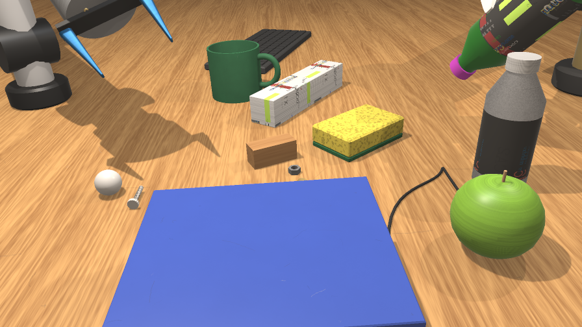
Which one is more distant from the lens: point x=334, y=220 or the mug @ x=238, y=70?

mug @ x=238, y=70

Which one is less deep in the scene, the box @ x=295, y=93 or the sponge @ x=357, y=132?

sponge

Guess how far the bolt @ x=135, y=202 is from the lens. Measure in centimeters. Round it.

48

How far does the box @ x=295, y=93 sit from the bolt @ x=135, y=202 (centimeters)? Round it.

30

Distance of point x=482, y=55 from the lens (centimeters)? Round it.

51

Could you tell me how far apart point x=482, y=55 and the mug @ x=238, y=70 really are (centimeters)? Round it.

36

